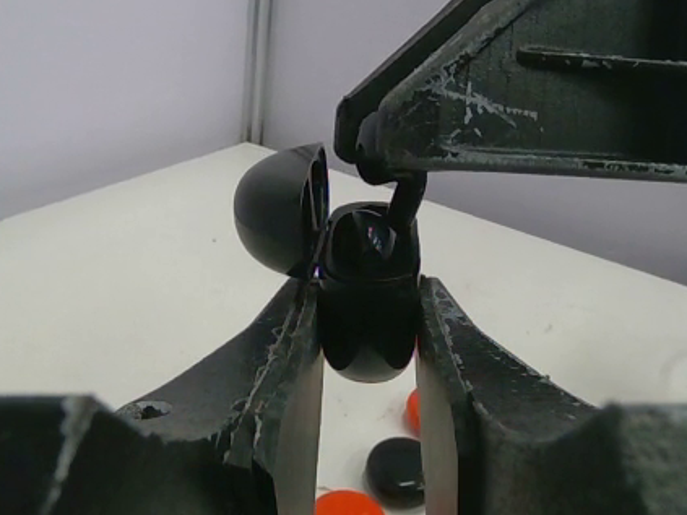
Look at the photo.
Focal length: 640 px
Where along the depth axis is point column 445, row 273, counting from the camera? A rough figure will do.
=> about 68 cm
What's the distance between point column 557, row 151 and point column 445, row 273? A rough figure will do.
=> about 55 cm
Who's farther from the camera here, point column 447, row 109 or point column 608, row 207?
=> point column 608, row 207
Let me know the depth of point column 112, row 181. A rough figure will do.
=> about 82 cm
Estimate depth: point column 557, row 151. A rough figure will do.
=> about 13 cm
